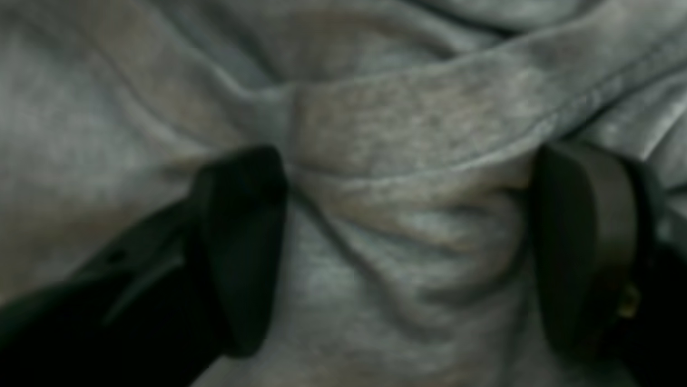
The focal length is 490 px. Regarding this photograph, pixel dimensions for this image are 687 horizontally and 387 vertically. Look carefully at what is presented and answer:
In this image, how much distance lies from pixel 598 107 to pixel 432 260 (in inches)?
1.78

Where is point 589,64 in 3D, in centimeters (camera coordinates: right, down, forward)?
(4.8, -2.5, 9.0)

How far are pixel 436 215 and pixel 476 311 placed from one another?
2.2 cm

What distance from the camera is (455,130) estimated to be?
97 mm

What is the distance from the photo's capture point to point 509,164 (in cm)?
9.4

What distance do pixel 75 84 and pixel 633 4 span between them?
0.413ft

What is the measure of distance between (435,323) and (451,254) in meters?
0.015

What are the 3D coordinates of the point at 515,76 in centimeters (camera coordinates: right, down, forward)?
(3.4, -2.3, 9.4)

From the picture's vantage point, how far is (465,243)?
97mm

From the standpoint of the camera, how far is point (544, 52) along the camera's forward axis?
9.2 cm

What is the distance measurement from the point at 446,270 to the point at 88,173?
86 mm

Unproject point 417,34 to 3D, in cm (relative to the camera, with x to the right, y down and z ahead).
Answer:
(1.5, -3.2, 10.0)

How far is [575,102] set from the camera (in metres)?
0.091

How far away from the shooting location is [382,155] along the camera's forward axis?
0.101 meters

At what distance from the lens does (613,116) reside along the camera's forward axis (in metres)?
0.090

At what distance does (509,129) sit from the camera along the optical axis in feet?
0.305

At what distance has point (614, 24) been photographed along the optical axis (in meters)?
0.088
